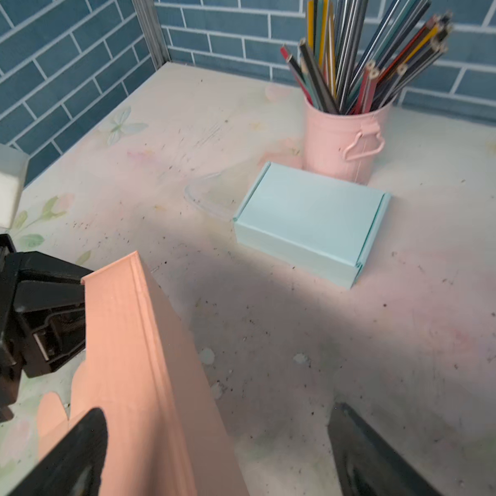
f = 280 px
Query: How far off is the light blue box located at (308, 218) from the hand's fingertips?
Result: About 0.274 meters.
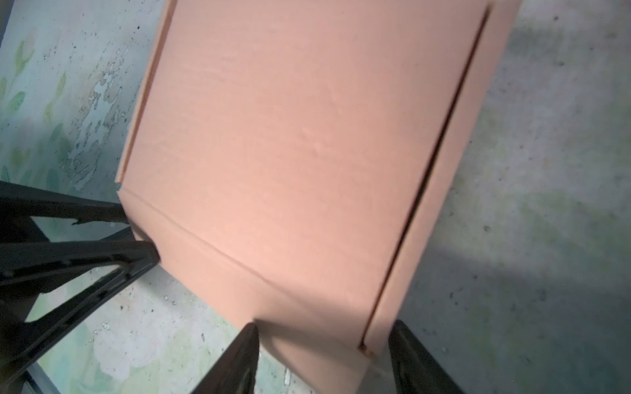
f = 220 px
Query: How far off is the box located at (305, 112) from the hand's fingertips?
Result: About 0.083 meters.
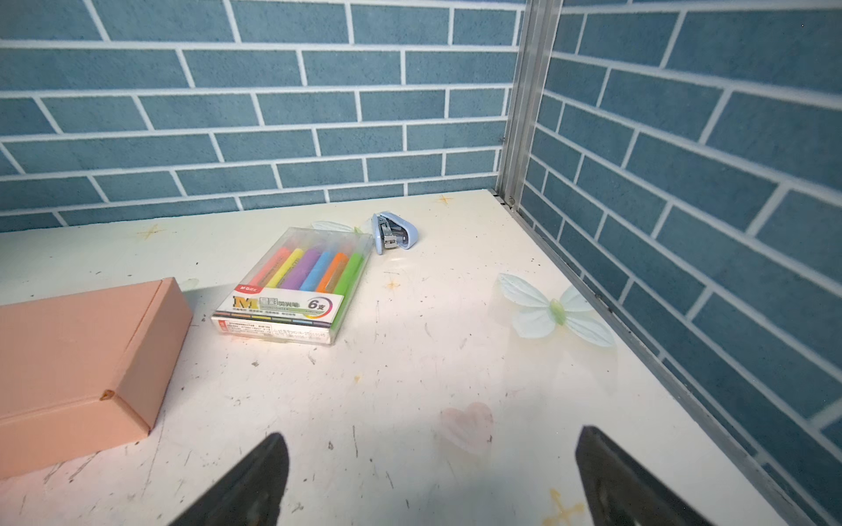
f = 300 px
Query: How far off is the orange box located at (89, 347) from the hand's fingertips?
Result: About 0.241 meters.
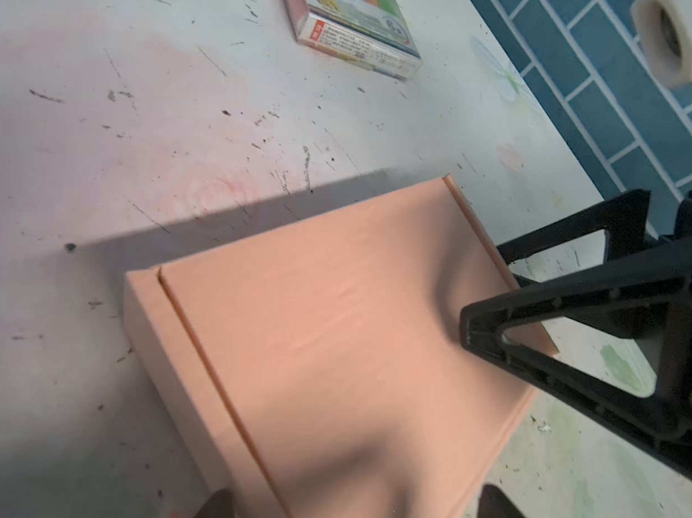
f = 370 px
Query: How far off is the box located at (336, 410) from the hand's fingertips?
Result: About 0.023 meters.
